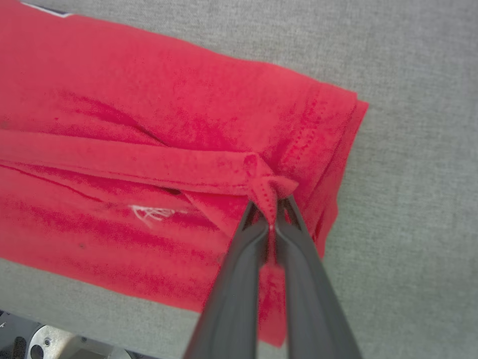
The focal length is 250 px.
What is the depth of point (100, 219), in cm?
12.7
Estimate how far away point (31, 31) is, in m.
0.125
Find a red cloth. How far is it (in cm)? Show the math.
Location: (125, 131)
Edges: (96, 284), (162, 36)
Apparent span = sqrt((162 - 96)**2 + (284 - 36)**2) = 257 px
Actual span ~ 13.5 cm
Depth = focal length * actual span / apparent span = 250 * 13.5 / 257 = 13.1 cm
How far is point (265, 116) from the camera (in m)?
0.114
